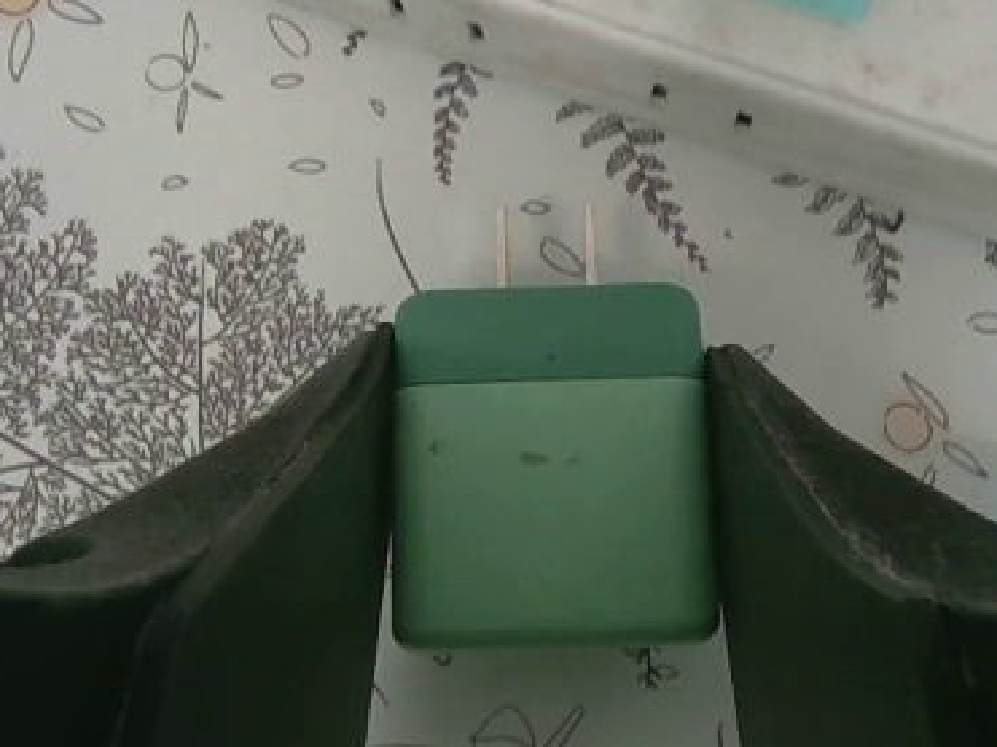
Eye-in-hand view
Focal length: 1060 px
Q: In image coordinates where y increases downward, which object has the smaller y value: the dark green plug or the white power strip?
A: The white power strip.
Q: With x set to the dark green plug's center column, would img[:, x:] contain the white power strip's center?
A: Yes.
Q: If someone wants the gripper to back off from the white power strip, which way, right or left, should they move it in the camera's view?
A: Left.
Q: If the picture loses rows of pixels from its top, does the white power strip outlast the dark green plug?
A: No.
